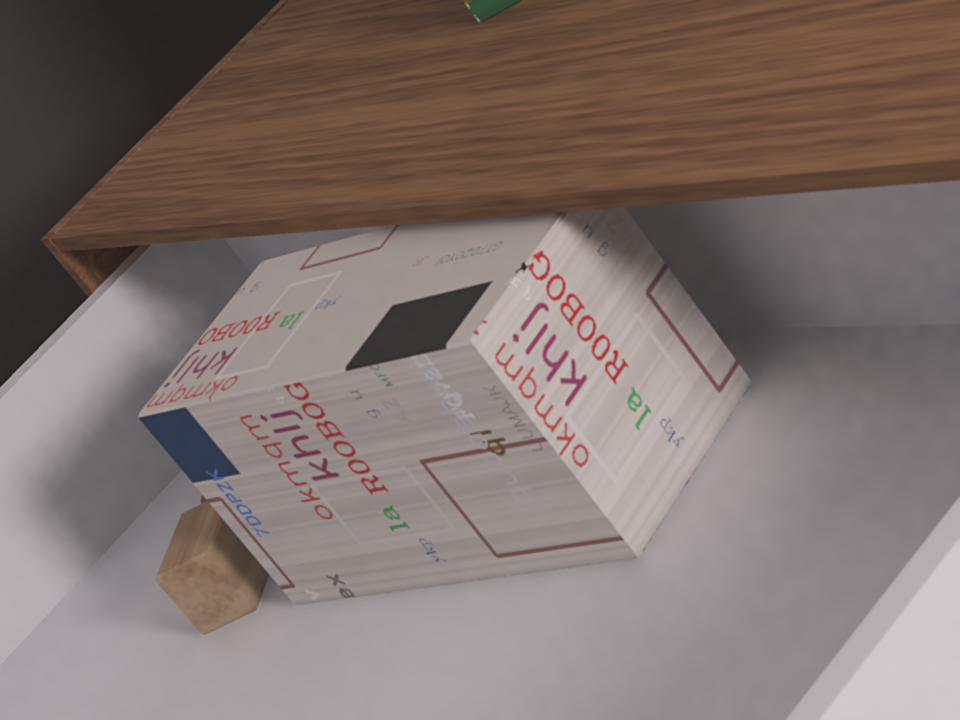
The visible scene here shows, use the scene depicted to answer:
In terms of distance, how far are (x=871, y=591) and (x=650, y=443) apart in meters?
0.097

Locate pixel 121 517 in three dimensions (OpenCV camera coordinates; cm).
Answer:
(-11.0, 4.8, 94.7)

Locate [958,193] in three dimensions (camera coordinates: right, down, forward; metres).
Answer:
(0.107, -0.037, 0.692)

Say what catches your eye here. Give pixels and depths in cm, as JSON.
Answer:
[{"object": "block", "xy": [210, 571], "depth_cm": 83.8}]

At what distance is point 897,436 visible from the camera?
706 millimetres

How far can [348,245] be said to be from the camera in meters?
0.806

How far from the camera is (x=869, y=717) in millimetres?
529

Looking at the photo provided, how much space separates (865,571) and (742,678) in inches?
1.40

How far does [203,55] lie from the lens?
1166 millimetres

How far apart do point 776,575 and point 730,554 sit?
2.2 centimetres

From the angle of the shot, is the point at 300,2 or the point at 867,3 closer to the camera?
the point at 867,3

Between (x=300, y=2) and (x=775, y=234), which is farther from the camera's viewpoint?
(x=300, y=2)

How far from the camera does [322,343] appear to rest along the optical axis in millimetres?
763

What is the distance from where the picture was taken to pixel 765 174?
2.165 feet

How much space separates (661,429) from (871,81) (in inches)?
4.67

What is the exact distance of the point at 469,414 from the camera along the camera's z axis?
728 mm

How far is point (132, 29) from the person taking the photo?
3.793ft

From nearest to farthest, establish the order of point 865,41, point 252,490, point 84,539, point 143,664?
point 865,41, point 252,490, point 143,664, point 84,539
